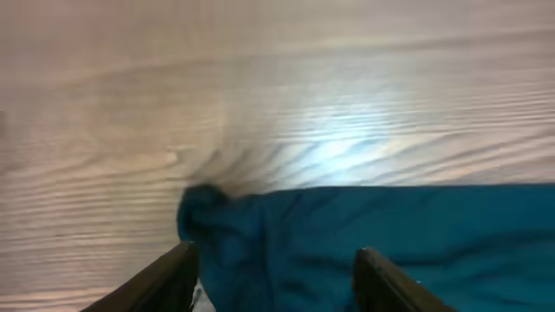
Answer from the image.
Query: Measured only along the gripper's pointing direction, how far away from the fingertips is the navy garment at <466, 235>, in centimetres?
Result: Estimated 12.4 cm.
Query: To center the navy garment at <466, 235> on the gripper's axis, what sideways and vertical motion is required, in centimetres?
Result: Move 17.0 cm to the right and 10.2 cm down.
